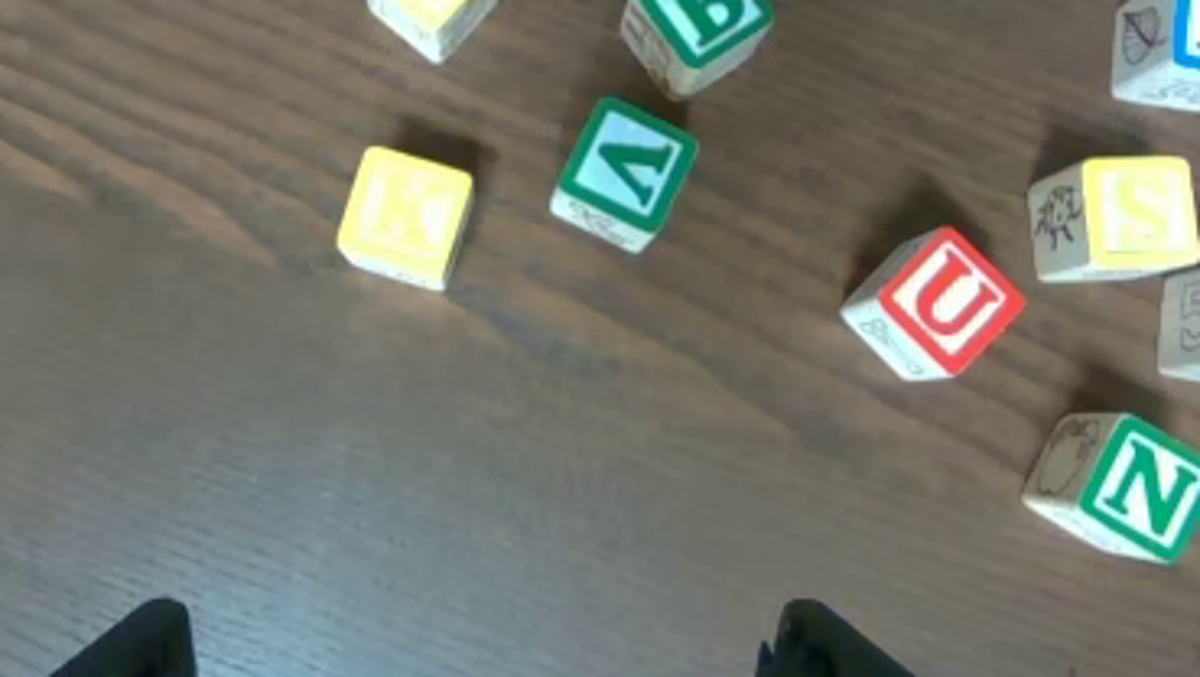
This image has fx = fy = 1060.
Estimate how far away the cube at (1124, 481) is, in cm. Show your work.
Actual size ≈ 3.4 cm
Opposite edges: (1093, 544), (1151, 428)
Size in the image = √((1151 - 1093)² + (544 - 428)²) = 130 px
Depth = focal length · actual size / size in the image = 1060 · 3.4 / 130 = 27.7 cm
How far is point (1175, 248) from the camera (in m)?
0.282
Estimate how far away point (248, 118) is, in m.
0.320
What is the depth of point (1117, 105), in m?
0.318
